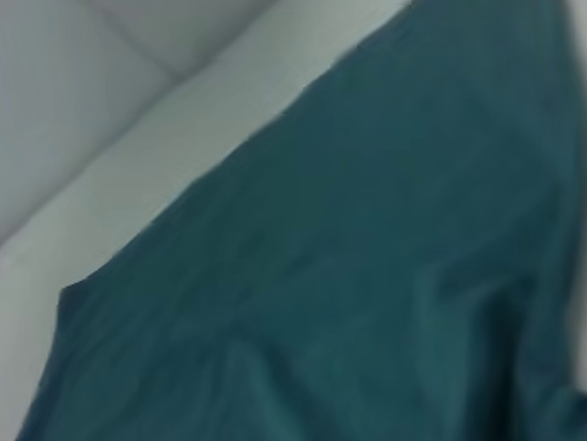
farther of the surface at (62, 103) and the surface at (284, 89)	the surface at (62, 103)
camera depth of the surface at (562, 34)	54.9 centimeters
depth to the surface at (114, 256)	93.0 centimeters
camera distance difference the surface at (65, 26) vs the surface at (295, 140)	35.4 centimeters
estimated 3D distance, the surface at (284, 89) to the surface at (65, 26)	36.5 centimeters
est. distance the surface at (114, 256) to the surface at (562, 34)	50.4 centimeters
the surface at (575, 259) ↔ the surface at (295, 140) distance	35.5 centimeters
